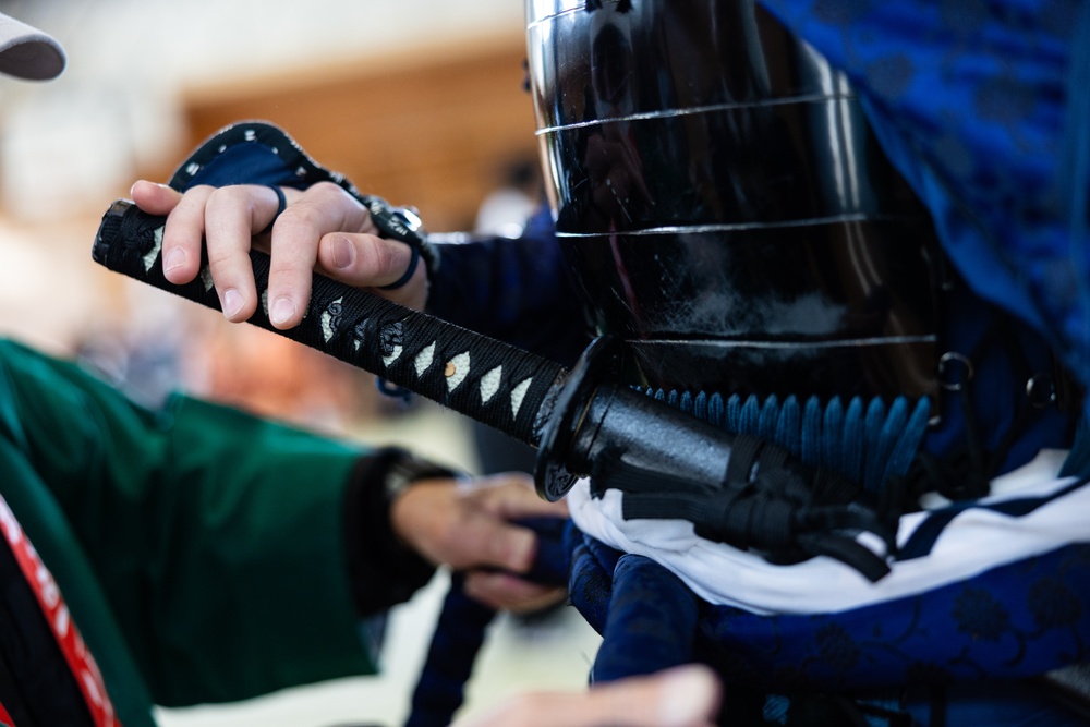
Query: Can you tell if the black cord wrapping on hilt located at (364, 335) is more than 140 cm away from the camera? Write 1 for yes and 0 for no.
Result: 0
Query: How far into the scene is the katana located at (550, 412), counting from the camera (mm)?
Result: 792 mm
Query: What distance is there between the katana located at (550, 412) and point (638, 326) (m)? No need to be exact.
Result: 0.08 m
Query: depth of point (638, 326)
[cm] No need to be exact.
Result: 84 cm
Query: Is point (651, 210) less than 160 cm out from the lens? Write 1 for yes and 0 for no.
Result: 1
